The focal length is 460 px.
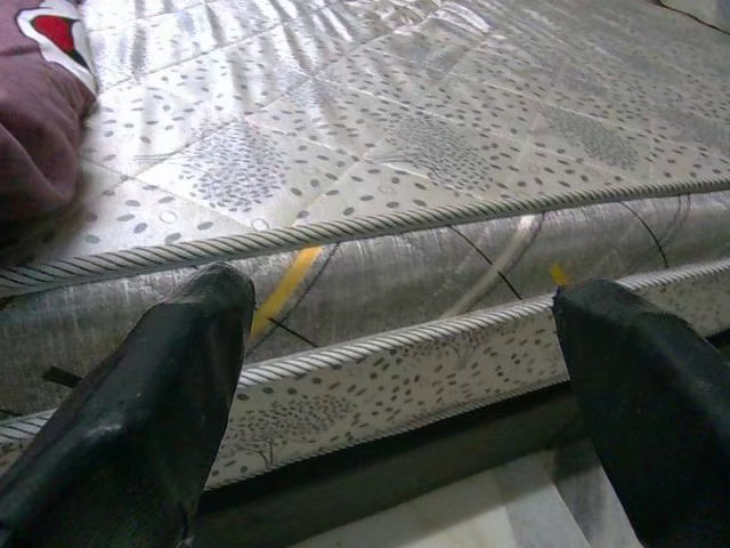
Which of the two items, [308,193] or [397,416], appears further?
[397,416]

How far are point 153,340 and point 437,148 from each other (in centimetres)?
31.7

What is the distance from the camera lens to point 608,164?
0.379 meters

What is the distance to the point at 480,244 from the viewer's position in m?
0.295

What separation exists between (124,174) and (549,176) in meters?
0.293

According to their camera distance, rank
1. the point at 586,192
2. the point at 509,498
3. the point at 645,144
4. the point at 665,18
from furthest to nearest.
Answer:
the point at 665,18 → the point at 509,498 → the point at 645,144 → the point at 586,192

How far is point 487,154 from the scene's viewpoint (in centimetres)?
36.1

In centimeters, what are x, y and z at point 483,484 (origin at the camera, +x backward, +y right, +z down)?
(-62.2, 15.8, 29.0)

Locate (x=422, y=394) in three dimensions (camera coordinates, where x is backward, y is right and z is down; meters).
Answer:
(-0.356, 0.044, 0.096)

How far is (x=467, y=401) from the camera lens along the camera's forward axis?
40.5 centimetres

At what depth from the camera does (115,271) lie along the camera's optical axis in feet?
0.727

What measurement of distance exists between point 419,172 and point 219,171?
0.134 meters

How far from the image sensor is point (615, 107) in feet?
1.557

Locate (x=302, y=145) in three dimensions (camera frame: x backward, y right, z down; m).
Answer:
(-0.331, -0.045, -0.088)

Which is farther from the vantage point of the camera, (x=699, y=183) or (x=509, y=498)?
(x=509, y=498)

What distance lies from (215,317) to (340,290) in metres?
0.188

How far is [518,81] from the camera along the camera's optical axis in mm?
487

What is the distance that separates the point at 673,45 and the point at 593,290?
0.828 m

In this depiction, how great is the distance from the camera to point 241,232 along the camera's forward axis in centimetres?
25.3

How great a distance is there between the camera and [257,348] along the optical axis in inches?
10.06

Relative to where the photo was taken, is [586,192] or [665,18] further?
[665,18]

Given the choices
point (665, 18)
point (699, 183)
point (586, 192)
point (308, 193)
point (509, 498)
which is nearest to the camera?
point (308, 193)

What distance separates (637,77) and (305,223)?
1.678 feet
